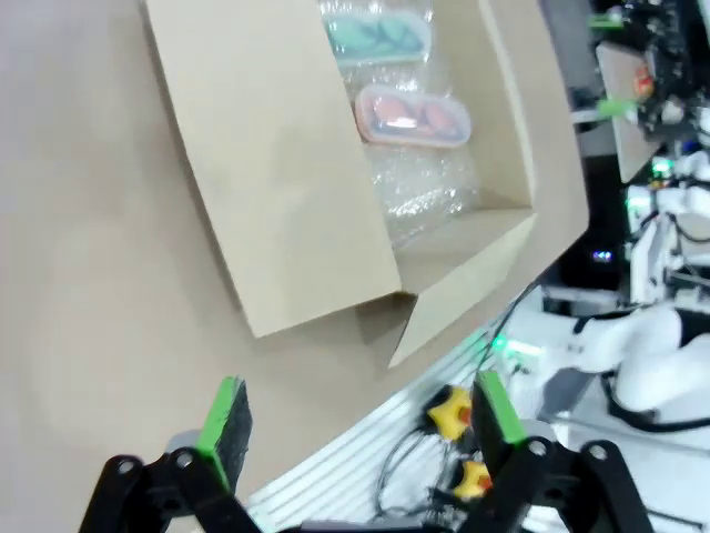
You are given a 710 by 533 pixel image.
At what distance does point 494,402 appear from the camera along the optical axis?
11.5 cm

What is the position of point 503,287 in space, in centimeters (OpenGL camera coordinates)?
(23.8, -2.3, -61.5)

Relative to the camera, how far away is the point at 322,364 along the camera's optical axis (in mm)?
414

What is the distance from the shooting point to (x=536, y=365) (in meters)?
0.856

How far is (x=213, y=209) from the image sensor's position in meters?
0.294

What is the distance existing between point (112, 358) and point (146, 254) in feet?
0.298

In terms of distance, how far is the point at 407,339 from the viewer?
0.390 meters

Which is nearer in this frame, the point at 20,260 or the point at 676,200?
the point at 20,260

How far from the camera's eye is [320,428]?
41.8 centimetres

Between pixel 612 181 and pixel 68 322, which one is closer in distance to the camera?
pixel 68 322

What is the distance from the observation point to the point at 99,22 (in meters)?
0.246

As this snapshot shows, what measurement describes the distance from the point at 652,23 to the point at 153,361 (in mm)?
573

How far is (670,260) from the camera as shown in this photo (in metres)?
2.221

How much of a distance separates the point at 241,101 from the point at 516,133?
34.0 cm

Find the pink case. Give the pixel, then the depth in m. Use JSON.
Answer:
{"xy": [413, 114], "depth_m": 0.433}

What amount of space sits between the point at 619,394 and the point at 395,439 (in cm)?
47.0

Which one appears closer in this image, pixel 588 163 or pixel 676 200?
pixel 676 200

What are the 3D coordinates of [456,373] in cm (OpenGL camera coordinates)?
(21.3, -21.0, -80.4)
